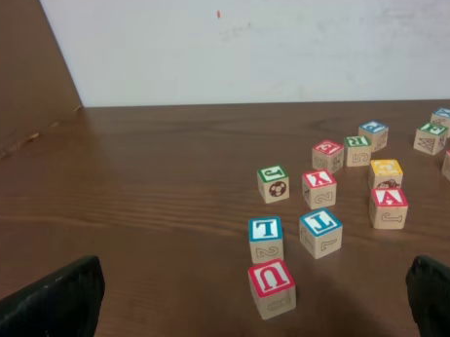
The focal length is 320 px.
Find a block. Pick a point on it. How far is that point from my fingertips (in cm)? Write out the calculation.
Where the fingertips would meet: at (249, 274), depth ≈ 9.5 cm
Block: at (273, 284), depth ≈ 24.5 cm
Forward = object depth − fingertip depth = 24.5 − 9.5 = 15.0 cm
Right of the fingertips ≈ 1.7 cm
Down from the fingertips ≈ 6.1 cm
Straight-line distance = √(forward² + right² + down²) = √(15.0² + 1.7² + 6.1²) = 16.3 cm
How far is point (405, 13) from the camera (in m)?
0.502
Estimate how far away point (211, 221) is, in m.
0.356
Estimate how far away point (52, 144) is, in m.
0.569
